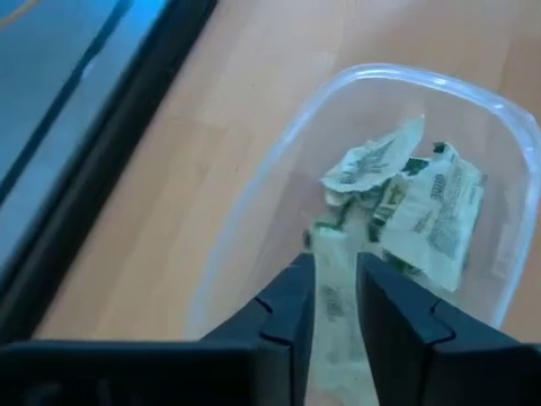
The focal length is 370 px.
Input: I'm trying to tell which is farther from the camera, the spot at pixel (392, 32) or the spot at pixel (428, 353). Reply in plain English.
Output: The spot at pixel (392, 32) is deeper.
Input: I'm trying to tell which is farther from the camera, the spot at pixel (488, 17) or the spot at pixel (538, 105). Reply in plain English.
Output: The spot at pixel (488, 17) is deeper.
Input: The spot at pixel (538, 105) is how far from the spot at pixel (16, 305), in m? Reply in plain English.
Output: Best guess: 0.290 m.
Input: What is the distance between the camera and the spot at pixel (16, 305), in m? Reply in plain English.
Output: Approximately 0.200 m.
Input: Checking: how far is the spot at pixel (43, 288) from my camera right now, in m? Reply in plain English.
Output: Around 0.205 m.
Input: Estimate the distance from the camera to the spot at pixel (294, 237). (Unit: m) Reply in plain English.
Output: The camera is 0.182 m from the spot at pixel (294, 237).
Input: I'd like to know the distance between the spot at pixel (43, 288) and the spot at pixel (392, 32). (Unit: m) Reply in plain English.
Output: That's roughly 0.249 m.
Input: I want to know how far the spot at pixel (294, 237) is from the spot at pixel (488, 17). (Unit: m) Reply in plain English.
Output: ~0.175 m
